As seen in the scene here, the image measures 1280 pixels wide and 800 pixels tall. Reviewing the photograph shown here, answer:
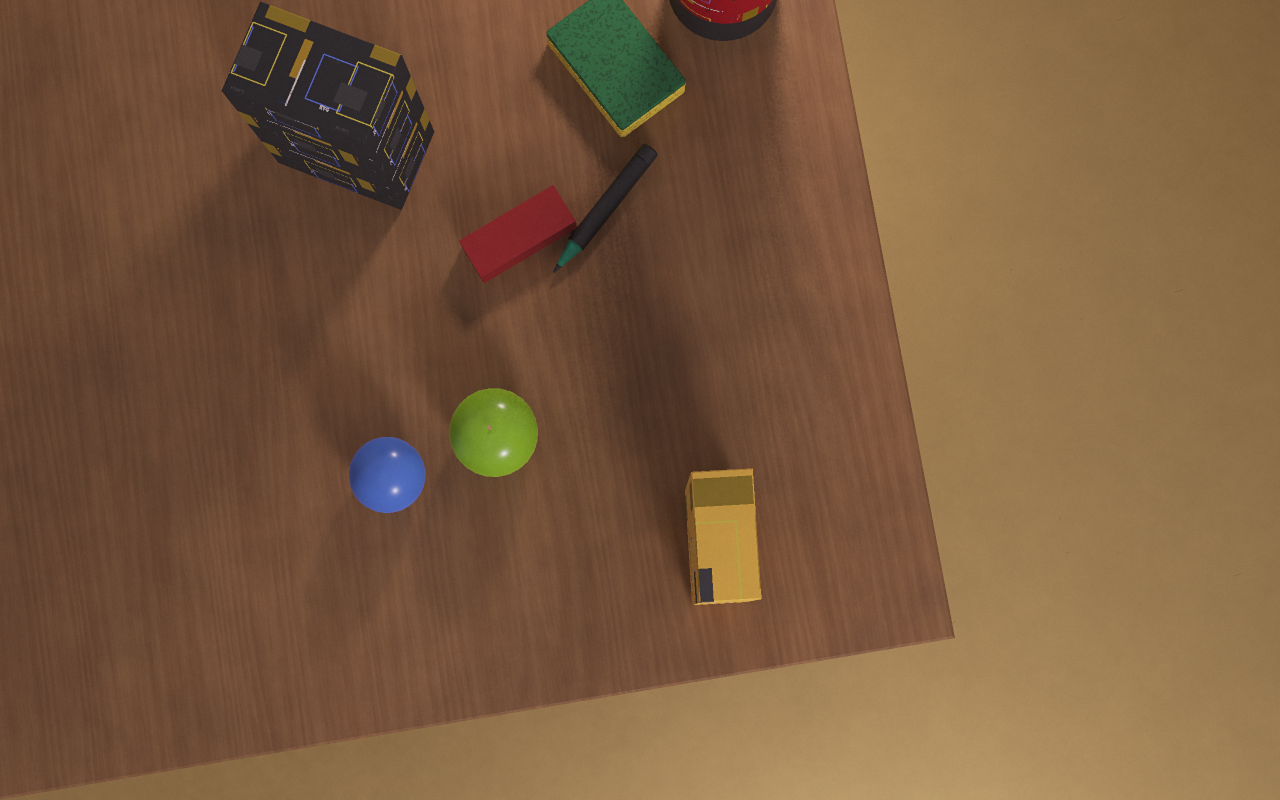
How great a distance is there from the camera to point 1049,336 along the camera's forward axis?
6.846 feet

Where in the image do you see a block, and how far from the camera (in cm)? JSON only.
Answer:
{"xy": [518, 234], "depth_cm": 131.1}

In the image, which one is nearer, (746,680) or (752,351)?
(752,351)

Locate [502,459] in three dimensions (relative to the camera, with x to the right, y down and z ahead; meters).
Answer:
(-0.101, 0.044, 1.260)

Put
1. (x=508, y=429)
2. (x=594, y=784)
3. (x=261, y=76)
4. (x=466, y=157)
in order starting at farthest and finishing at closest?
(x=594, y=784), (x=466, y=157), (x=508, y=429), (x=261, y=76)

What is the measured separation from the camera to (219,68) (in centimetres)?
135.2

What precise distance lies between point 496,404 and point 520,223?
0.485 ft

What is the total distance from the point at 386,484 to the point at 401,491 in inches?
0.50

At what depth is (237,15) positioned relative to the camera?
4.455 ft

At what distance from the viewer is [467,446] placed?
1259 millimetres

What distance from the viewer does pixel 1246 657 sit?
2.04m

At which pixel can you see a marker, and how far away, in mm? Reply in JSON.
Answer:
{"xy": [607, 203], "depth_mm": 1323}

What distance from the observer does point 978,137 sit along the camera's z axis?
211.8cm

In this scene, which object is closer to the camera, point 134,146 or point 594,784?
point 134,146

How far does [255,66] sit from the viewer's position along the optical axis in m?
1.16

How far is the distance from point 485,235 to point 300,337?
0.538ft

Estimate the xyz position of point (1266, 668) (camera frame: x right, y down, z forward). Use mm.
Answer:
(742, 318, 2035)

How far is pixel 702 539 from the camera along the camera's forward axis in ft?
3.73

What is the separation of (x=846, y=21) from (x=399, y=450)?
3.606 ft
